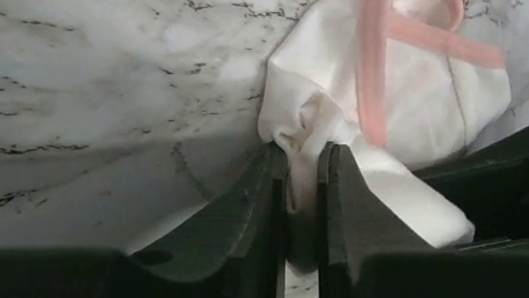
Input: Side of the cloth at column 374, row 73 with respect to the end effector: left or right?
Output: right
Input: Would the hand remain short of the cloth following a 1.6cm forward move along its axis?
Output: yes
